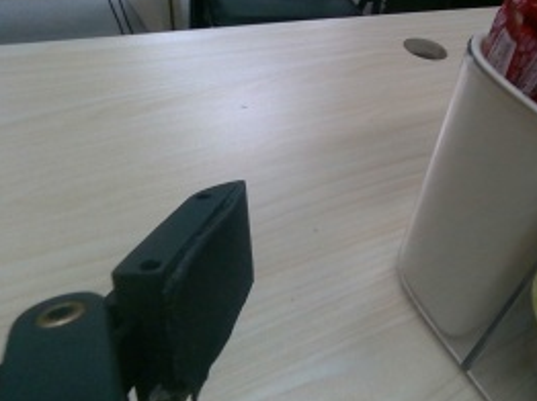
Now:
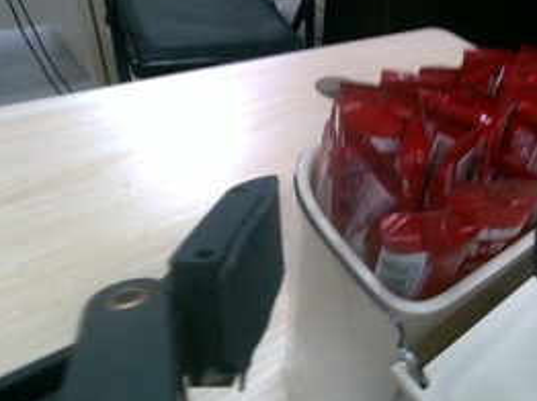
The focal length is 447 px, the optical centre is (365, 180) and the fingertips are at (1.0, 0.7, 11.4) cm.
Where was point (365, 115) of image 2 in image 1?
out of view
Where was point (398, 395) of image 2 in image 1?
out of view
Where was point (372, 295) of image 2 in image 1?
out of view
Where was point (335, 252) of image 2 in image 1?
[515, 99]
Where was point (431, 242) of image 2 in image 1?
out of view
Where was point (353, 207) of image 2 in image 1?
[520, 80]
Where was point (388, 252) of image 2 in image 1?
out of view
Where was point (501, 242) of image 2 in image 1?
out of view
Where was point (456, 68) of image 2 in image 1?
out of view
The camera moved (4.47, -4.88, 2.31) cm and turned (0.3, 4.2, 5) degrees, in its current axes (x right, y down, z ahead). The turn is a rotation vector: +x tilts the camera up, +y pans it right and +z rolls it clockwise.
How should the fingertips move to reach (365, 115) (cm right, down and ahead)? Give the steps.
In image 1: out of view, so can't triangulate
Depth by eye ≈ 14.9 cm
Right of the camera = (x - centre x) × depth / focal length = (365 - 365) × 14.9 / 447 = 0.0 cm
Down from the camera = (y - centre y) × depth / focal length = (115 - 180) × 14.9 / 447 = -2.2 cm
Offset = (right, down, depth) - fingertips = (0.0, -2.2, 14.9) - (1.0, 0.7, 11.4) = (-1.0, -2.9, 3.5) cm
Would closing now pinch that exact spot? no
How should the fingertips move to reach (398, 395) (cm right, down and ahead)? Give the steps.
In image 1: out of view, so can't triangulate
Depth by eye ≈ 12.7 cm
Right of the camera = (x - centre x) × depth / focal length = (398 - 365) × 12.7 / 447 = 0.9 cm
Down from the camera = (y - centre y) × depth / focal length = (395 - 180) × 12.7 / 447 = 6.1 cm
Offset = (right, down, depth) - fingertips = (0.9, 6.1, 12.7) - (1.0, 0.7, 11.4) = (-0.1, 5.4, 1.3) cm
Would closing now pinch that exact spot? no
